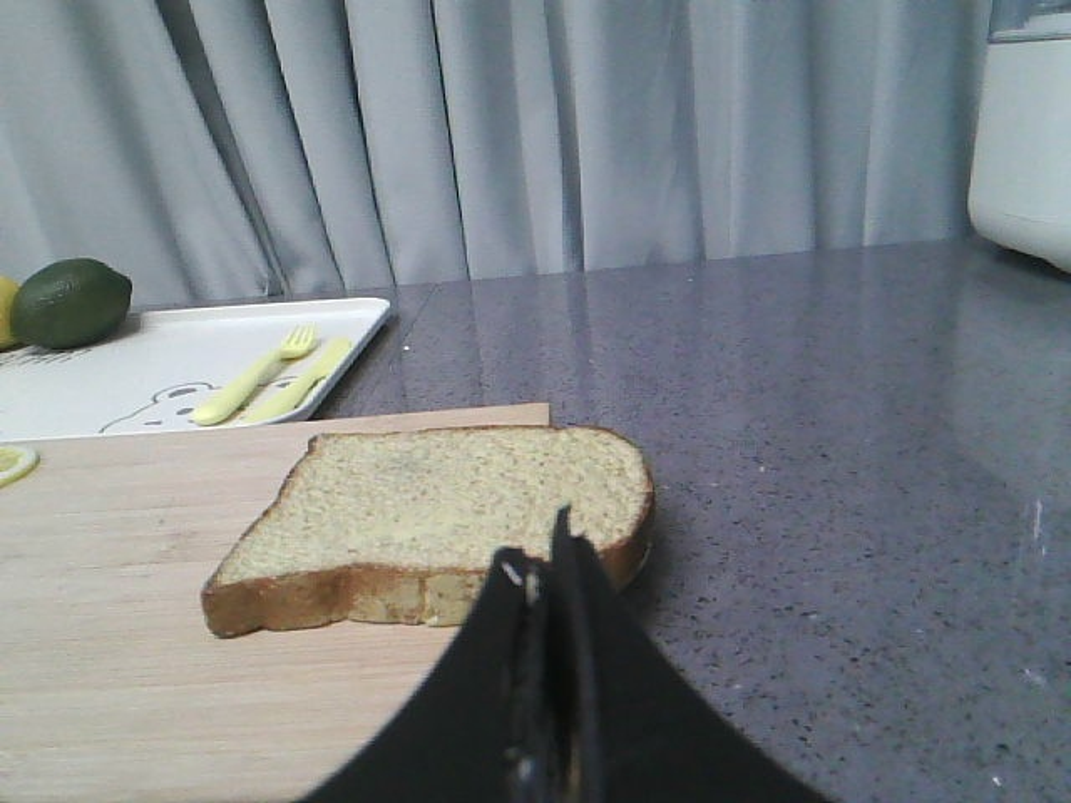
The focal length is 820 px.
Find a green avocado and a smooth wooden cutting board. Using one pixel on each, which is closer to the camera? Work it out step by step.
Green avocado: at (72, 301), depth: about 62.9 cm
Smooth wooden cutting board: at (128, 703), depth: about 23.7 cm
Compare the depths: 23.7 < 62.9
Answer: smooth wooden cutting board
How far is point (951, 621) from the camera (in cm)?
26.1
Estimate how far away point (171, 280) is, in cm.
79.0
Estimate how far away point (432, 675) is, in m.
0.081
